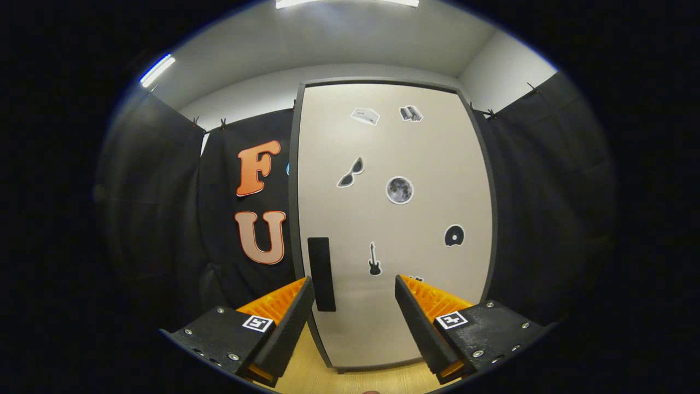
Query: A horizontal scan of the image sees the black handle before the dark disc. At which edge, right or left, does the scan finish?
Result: right
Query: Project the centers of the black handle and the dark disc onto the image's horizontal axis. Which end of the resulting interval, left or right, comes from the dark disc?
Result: right
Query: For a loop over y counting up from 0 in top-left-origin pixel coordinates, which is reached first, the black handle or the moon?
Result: the moon
